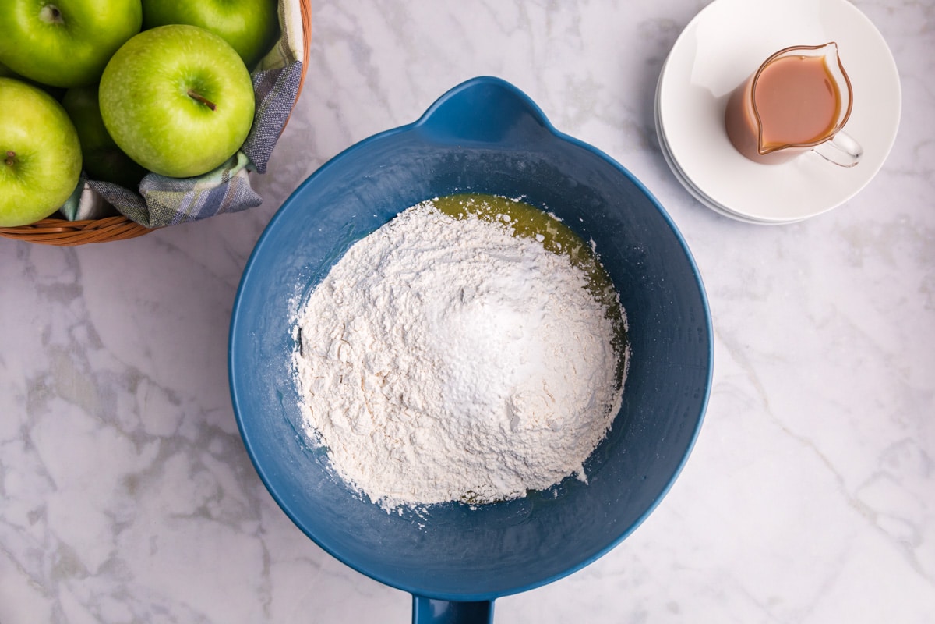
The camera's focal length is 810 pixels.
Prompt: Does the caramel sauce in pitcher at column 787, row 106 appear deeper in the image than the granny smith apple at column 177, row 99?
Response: yes

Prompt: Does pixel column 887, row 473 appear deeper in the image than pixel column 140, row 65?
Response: yes

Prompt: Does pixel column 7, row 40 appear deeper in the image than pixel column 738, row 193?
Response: no

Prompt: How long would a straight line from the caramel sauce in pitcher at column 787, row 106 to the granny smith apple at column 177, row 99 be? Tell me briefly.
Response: Approximately 341 millimeters.

